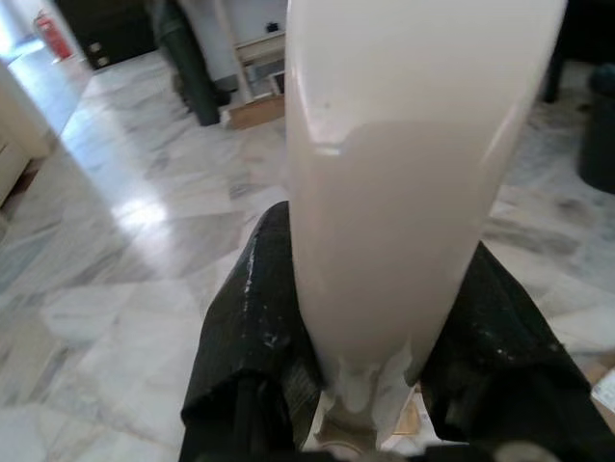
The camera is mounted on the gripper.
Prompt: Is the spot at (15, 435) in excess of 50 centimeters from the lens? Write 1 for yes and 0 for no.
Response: 1

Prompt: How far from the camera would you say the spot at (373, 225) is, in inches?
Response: Approx. 2.9 inches.

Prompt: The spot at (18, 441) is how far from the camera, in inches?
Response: Approx. 37.1 inches.

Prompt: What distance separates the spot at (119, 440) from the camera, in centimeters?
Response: Approx. 88.9 centimeters.

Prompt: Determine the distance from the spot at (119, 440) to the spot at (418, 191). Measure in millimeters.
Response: Approx. 1048 millimeters.

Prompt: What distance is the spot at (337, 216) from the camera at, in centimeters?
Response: Approx. 7.6 centimeters.

